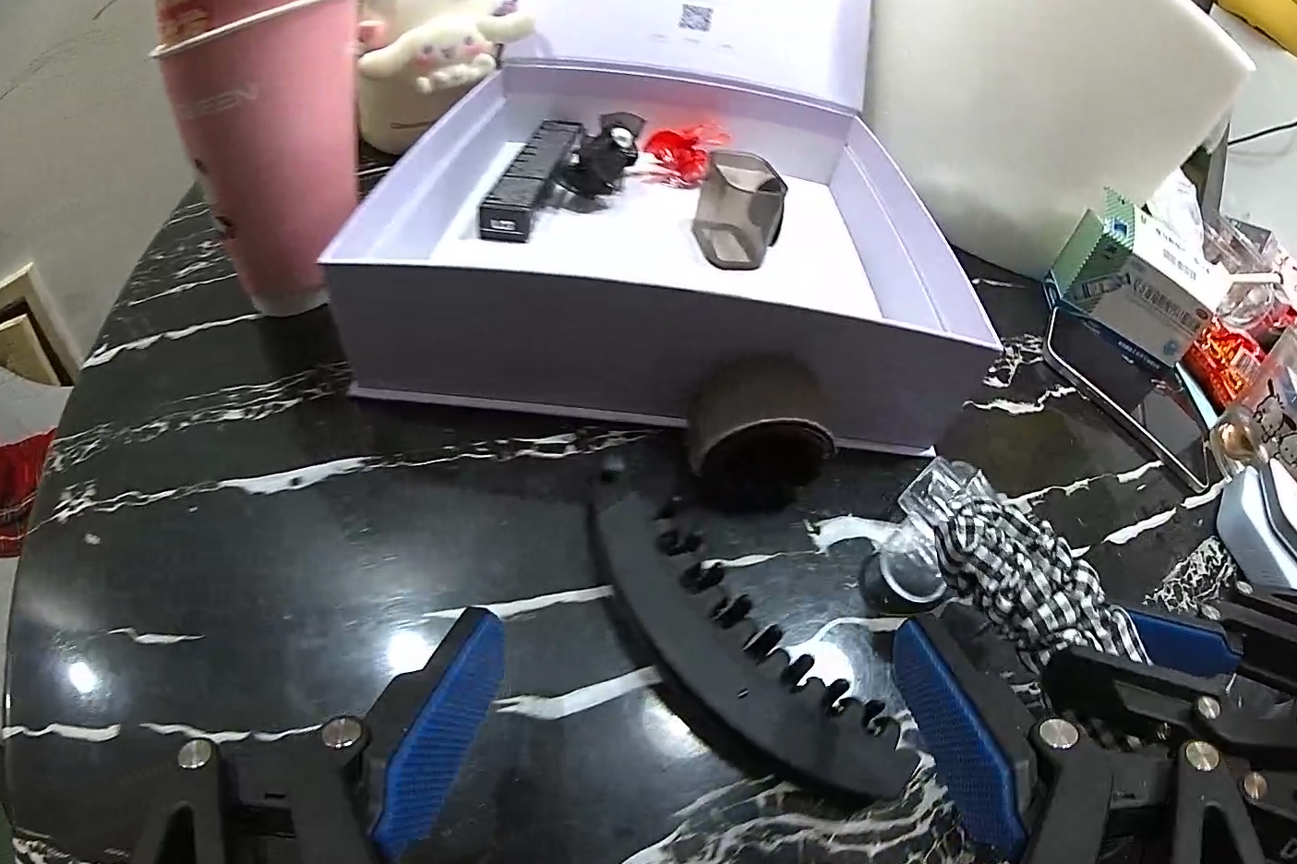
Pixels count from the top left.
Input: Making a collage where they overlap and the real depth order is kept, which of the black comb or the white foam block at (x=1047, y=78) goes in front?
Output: the black comb
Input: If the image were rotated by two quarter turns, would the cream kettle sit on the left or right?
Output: right
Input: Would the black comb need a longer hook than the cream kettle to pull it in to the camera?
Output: no
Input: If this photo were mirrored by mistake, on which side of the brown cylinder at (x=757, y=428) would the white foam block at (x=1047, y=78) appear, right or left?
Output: left
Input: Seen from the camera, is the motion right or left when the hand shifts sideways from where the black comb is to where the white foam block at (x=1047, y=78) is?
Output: right
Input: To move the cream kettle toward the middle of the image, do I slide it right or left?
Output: right
